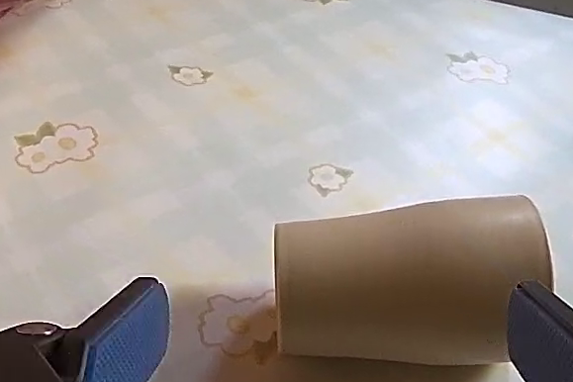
To centre the beige cup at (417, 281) in the frame, would a right or left pan of the camera help? right
With the camera held level facing south, which way from centre lies the beige cup, west or east? west
